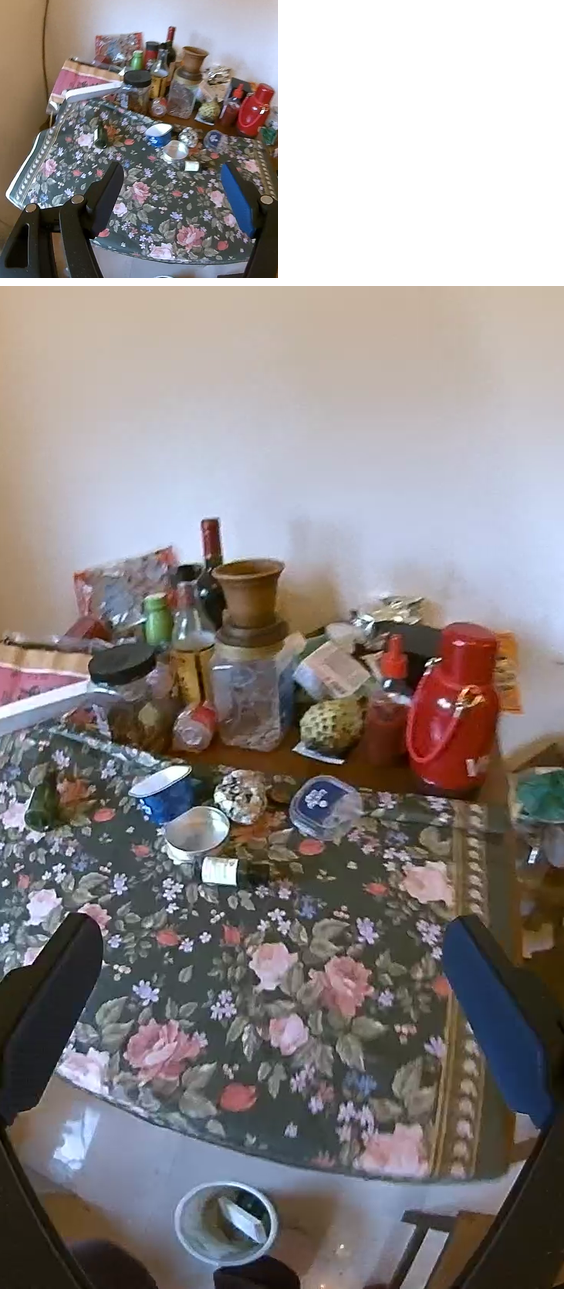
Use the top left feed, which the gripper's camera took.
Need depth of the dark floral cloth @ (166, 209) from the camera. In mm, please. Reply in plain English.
The dark floral cloth @ (166, 209) appears at a camera distance of 375 mm.
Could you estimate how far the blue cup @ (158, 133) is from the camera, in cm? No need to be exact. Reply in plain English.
The camera sees the blue cup @ (158, 133) at a depth of 48 cm.
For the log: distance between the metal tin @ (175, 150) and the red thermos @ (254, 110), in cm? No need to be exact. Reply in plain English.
The vector from the metal tin @ (175, 150) to the red thermos @ (254, 110) has a length of 30 cm.
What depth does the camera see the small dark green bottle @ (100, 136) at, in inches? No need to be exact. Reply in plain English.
From the viewpoint of this photo, the small dark green bottle @ (100, 136) is 19 in away.
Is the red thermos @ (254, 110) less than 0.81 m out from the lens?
Yes.
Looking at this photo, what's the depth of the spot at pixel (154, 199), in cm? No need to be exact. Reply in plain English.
The camera sees the spot at pixel (154, 199) at a depth of 40 cm.
